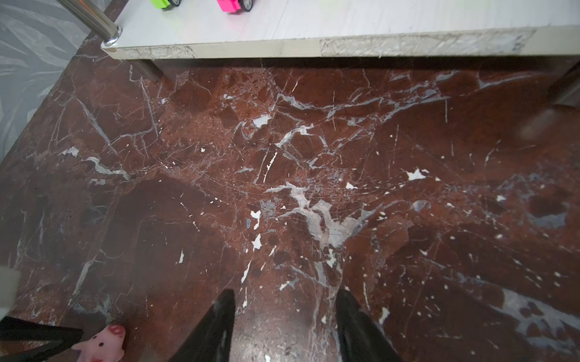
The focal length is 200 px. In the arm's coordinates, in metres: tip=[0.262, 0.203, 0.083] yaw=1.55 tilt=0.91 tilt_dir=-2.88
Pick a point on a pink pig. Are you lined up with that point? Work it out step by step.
Pink pig: at (101, 348)
Spot straight below the gripper: (312, 288)
Error right in the image ≈ -0.182 m
Error up in the image ≈ -0.046 m
Image right, in the arm's axes = (cos(yaw), sin(yaw)) = (cos(1.55), sin(1.55)) = (0.021, 1.000)
Image up, in the arm's axes = (-sin(yaw), cos(yaw)) = (-1.000, 0.021)
Move = error right × image right + error up × image up = -0.182 × (0.021, 1.000) + (-0.046) × (-1.000, 0.021) = (0.042, -0.183) m
Target = tip + move = (0.262, 0.203) + (0.042, -0.183) = (0.304, 0.020) m
Distance to move = √(0.042² + (-0.183)²) = 0.188 m
Lined up (within 0.02 m)? 0.188 ≥ 0.02, so no
